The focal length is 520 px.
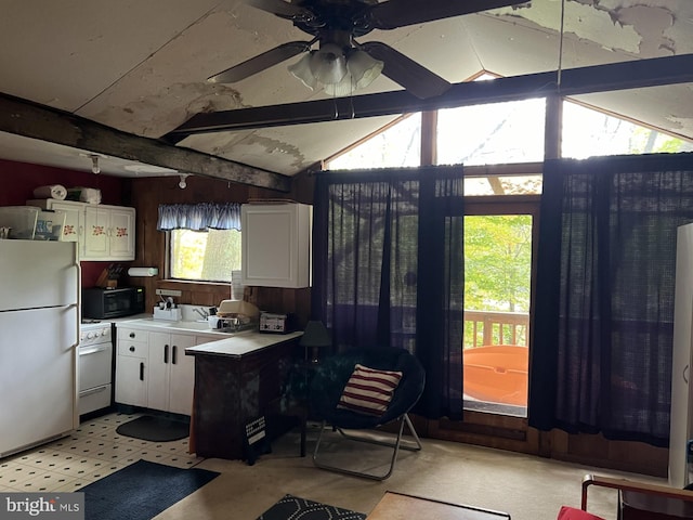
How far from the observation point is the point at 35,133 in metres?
2.68

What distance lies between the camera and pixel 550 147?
394cm

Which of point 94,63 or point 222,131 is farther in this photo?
point 222,131

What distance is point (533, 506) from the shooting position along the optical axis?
3.23 meters

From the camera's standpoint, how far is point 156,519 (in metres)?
3.02

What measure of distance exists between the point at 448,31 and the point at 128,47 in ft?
6.12

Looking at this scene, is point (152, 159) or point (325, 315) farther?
point (325, 315)

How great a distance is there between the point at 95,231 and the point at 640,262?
15.4ft

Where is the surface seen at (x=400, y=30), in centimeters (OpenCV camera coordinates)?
(31, -133, 303)

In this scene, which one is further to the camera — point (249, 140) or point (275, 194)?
point (275, 194)

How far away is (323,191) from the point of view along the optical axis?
14.9 feet

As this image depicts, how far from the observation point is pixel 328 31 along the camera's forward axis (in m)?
1.79

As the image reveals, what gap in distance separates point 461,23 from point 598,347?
240 cm

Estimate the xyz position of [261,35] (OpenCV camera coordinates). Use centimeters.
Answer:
(-44, -117, 272)

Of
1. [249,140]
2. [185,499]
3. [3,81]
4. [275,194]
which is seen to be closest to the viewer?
[3,81]

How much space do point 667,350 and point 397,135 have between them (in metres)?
2.60

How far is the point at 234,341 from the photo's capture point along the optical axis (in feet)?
13.8

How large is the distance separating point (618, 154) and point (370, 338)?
2.34m

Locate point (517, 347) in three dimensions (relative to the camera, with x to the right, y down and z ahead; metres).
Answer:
(1.37, 0.70, 4.18)

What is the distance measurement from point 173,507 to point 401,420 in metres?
1.91

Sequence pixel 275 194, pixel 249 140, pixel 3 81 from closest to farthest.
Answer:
pixel 3 81 → pixel 249 140 → pixel 275 194

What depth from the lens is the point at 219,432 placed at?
3875mm

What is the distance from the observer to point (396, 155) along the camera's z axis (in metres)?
4.46
